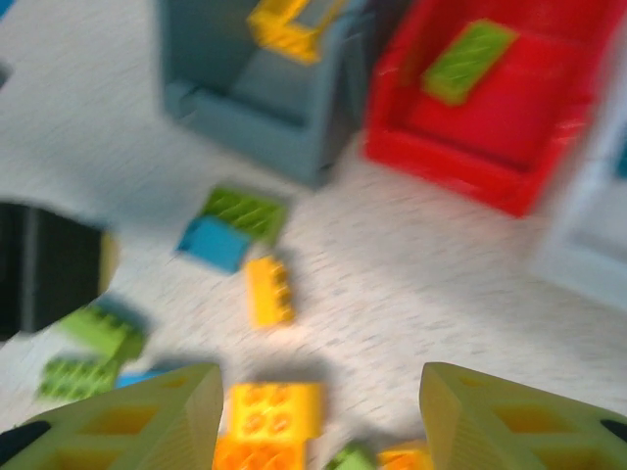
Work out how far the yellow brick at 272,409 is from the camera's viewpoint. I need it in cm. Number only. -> 23.2
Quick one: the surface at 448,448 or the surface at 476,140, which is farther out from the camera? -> surface at 476,140
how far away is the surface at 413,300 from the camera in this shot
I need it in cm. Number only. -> 27.2
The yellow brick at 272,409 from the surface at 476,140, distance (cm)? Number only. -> 24.3
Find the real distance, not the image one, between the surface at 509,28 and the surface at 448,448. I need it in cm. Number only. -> 34.6
